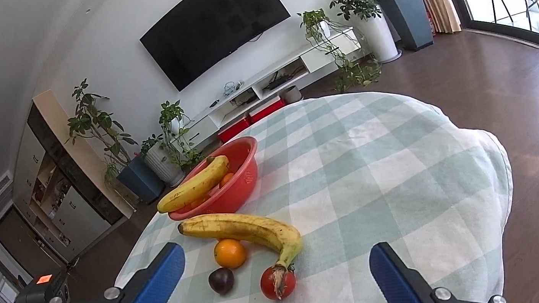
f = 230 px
[request] I'm curious how wide the large orange at (229, 251) is.
A: 6.2 cm
B: 3.7 cm
[reply] B: 3.7 cm
[request] At what distance from the camera does the large orange at (229, 251) appear?
A: 116.1 cm
B: 24.4 cm
C: 253.5 cm
D: 53.2 cm
[reply] B: 24.4 cm
[request] If you stretched a string from the large orange at (229, 251) straight to the banana at (195, 188), how long would it be?
A: 7.0 cm
B: 14.8 cm
C: 3.4 cm
[reply] B: 14.8 cm
[request] what is distance of the red bowl to the camera
A: 46.0 cm
B: 32.2 cm
C: 65.6 cm
[reply] B: 32.2 cm
[request] What distance separates the tomato at (267, 281) from the red bowl at (227, 200)?
A: 16.1 cm
B: 57.0 cm
C: 30.3 cm
D: 8.6 cm
[reply] A: 16.1 cm
[request] Tell me how far into the scene the tomato at (267, 281) sits, measured from the camera.
A: 18.3 cm
B: 12.7 cm
C: 8.7 cm
D: 26.5 cm
[reply] A: 18.3 cm
